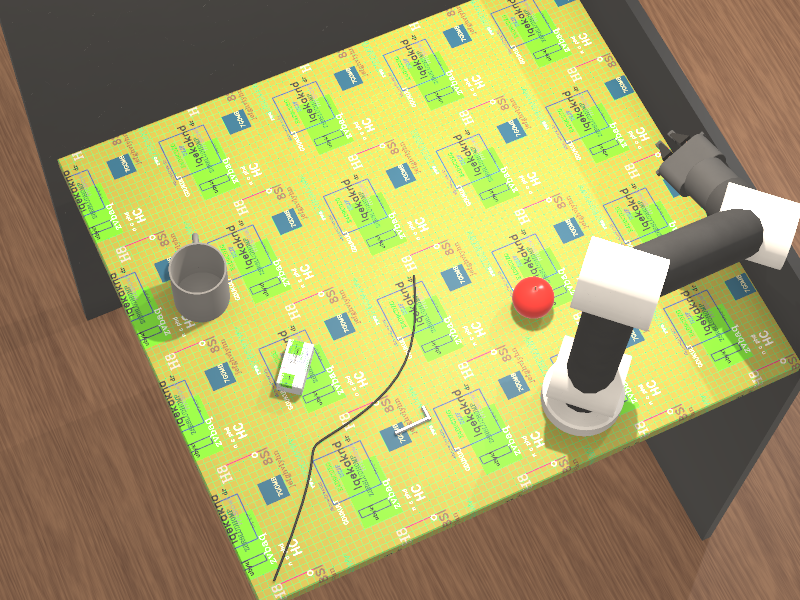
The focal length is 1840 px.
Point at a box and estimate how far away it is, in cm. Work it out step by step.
Position in the image: (295, 367)
Opposite edges: (288, 391), (302, 342)
Span in the image = √((302 - 288)² + (391 - 342)²) = 51 px
Actual span ≈ 8.4 cm
Depth = focal length × actual span / span in the image = 1840 × 8.4 / 51 = 303.1 cm
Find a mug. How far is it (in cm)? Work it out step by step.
Position in the image: (199, 281)
Opposite edges: (193, 233), (204, 321)
Span in the image = √((204 - 193)² + (321 - 233)²) = 89 px
Actual span ≈ 14.4 cm
Depth = focal length × actual span / span in the image = 1840 × 14.4 / 89 = 297.7 cm
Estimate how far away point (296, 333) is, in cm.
298.0
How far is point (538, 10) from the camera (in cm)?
326.0
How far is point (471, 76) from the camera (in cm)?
319.8
